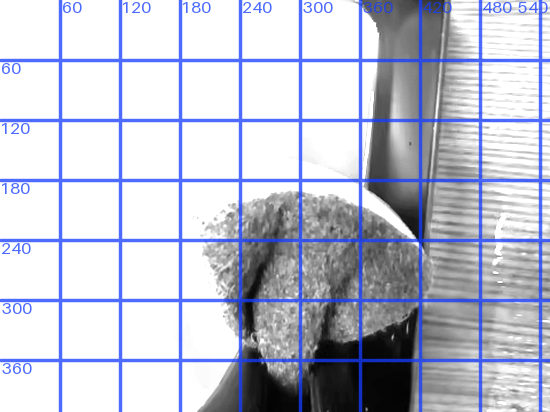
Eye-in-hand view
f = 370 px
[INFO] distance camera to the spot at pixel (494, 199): 4.5 inches
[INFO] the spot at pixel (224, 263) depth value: 3.2 inches
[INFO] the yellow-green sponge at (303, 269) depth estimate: 3.2 inches
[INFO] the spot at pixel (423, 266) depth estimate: 3.4 inches
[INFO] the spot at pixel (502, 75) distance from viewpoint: 4.4 inches
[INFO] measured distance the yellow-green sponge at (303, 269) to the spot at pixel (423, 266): 1.2 inches
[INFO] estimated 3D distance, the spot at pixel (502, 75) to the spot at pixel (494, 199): 1.5 inches
